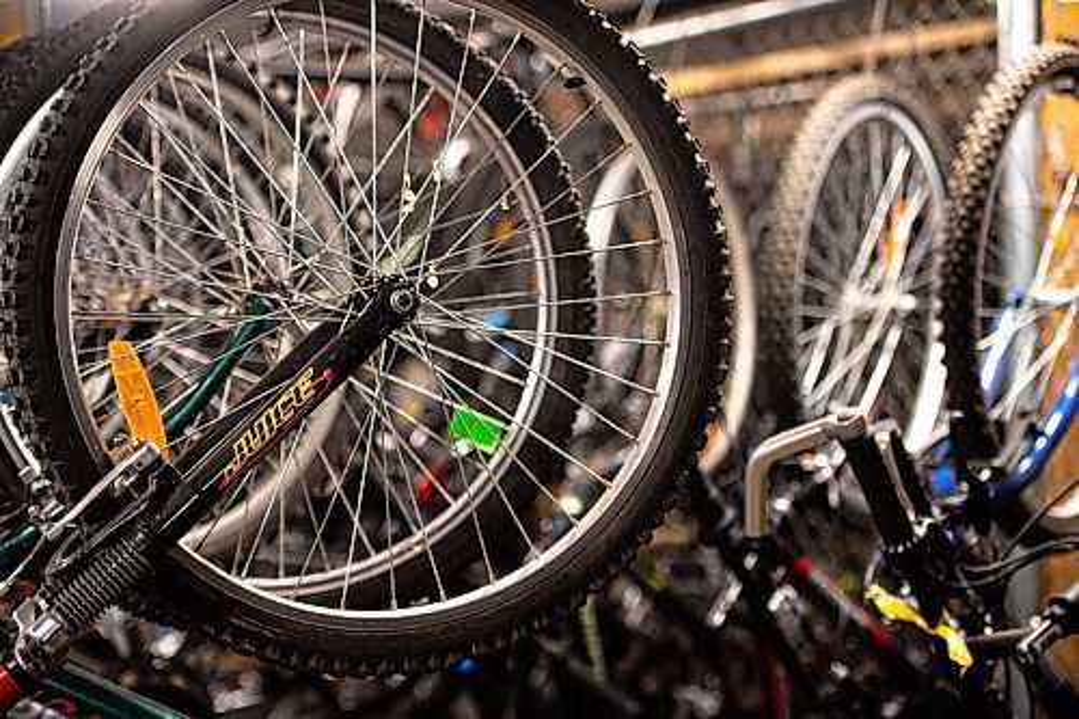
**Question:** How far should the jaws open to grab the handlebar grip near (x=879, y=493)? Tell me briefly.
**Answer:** Around 0.03 metres across.

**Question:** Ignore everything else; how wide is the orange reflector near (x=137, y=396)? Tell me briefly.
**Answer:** Best guess: 0.03 metres.

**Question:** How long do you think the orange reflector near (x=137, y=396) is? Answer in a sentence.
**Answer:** That's around 0.10 metres.

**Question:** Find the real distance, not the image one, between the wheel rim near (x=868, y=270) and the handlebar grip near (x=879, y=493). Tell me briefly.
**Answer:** Roughly 1.03 metres.

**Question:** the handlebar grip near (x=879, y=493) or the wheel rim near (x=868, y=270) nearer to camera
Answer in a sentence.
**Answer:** The handlebar grip is in front.

